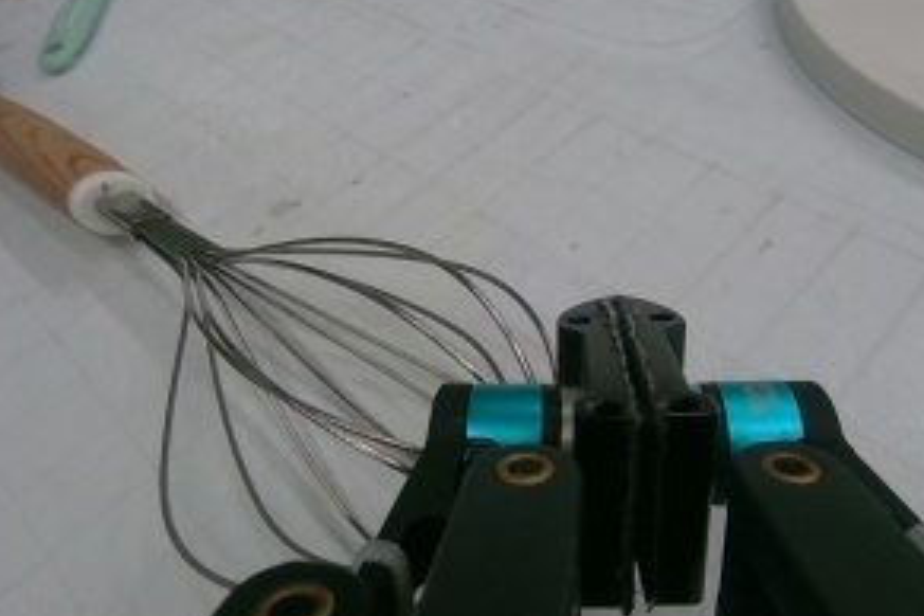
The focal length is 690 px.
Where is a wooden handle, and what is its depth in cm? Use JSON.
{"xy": [11, 134], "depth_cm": 20.2}
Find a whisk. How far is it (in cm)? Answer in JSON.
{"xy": [284, 338], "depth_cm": 16.1}
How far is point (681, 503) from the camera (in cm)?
7.9
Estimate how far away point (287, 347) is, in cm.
15.9
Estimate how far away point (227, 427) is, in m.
0.147
